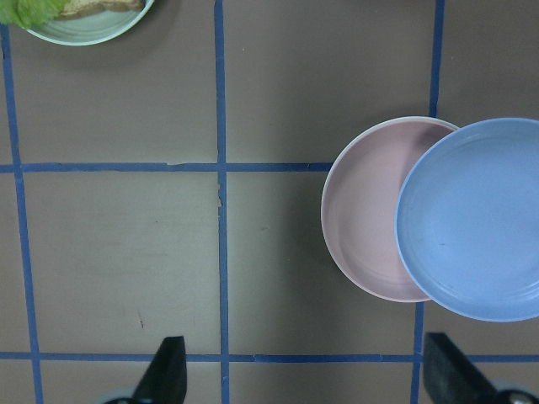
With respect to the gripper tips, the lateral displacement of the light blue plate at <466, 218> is twenty centimetres to the right.
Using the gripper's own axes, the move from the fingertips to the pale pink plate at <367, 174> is ten centimetres to the right, six centimetres up and thirty centimetres forward.
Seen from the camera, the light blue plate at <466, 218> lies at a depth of forty-four centimetres.
